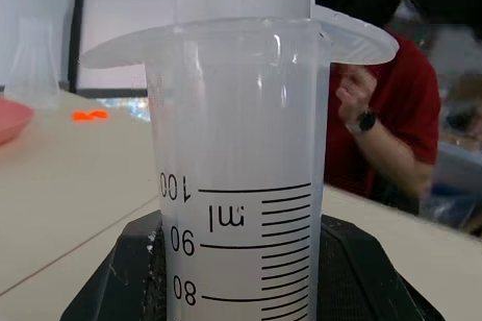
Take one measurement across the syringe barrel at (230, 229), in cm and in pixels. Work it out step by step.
True size: about 3.1 cm
Opposite edges: (162, 229), (320, 229)
Apparent size = 320 - 162 = 158 px
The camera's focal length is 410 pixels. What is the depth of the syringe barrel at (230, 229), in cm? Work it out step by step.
Distance from the camera = focal length * true size / apparent size = 410 * 3.1 / 158 = 8.0 cm
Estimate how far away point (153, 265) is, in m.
0.08
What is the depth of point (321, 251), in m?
0.08
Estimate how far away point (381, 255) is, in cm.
7.4
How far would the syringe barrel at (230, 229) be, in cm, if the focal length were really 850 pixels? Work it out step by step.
Distance from the camera = focal length * true size / apparent size = 850 * 3.1 / 158 = 16.7 cm
